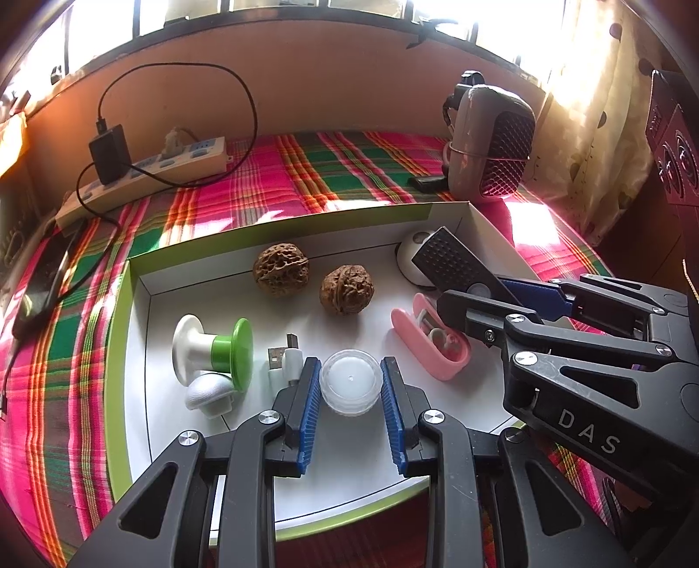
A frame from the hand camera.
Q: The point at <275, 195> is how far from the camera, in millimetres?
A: 228 millimetres, roughly.
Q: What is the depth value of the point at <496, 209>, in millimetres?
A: Estimated at 266 millimetres.
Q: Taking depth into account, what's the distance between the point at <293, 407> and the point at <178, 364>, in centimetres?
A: Around 5.4 centimetres.
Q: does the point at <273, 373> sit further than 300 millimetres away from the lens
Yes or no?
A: no
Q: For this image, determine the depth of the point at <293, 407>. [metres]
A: It's roughly 0.084 metres from the lens.
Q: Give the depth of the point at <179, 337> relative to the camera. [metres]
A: Around 0.096 metres.
